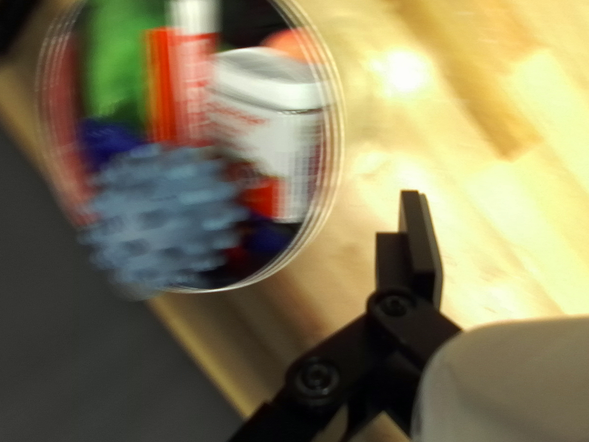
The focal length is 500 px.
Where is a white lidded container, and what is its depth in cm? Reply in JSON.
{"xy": [273, 103], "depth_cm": 25.6}
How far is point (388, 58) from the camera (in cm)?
39.2
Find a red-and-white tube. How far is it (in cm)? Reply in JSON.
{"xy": [192, 71], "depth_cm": 27.9}
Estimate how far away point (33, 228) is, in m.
0.491
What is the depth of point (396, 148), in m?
0.409
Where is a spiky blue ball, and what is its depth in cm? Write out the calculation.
Pixel: (161, 216)
Edges: (105, 166), (219, 267)
Apparent size = sqrt((219 - 105)^2 + (267 - 166)^2) = 152 px
Physical size ≈ 7.6 cm
Depth = focal length * physical size / apparent size = 500 * 7.6 / 152 = 25.0 cm
